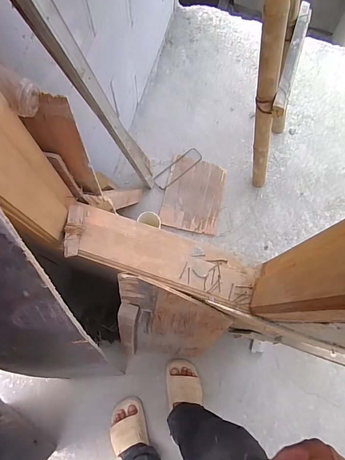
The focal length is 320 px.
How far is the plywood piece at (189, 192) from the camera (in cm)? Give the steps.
Edge pixels: (201, 160), (186, 231)
True size ≈ 32.6 cm
Size in the image = sqrt((201 - 186)^2 + (231 - 160)^2) = 73 px
Depth = focal length * true size / size in the image = 320 * 32.6 / 73 = 142.9 cm
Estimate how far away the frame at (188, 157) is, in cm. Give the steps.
Edge pixels: (156, 187), (199, 151)
True size ≈ 25.4 cm
Size in the image = sqrt((199 - 156)^2 + (187 - 151)^2) = 56 px
Depth = focal length * true size / size in the image = 320 * 25.4 / 56 = 145.1 cm
